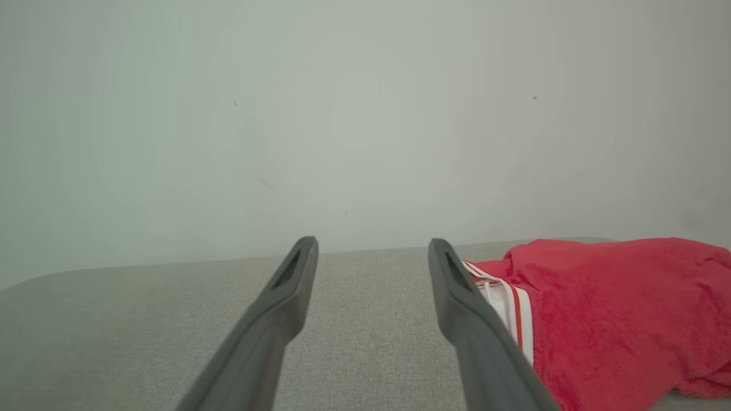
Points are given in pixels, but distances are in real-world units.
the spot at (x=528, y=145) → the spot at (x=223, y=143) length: 0.609 m
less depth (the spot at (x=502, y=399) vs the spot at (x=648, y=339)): the spot at (x=502, y=399)
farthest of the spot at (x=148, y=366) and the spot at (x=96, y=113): the spot at (x=96, y=113)
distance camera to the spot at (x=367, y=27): 0.575 m
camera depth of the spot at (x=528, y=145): 0.604 m
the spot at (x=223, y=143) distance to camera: 0.660 m
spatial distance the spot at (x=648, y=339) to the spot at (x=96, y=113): 0.934 m
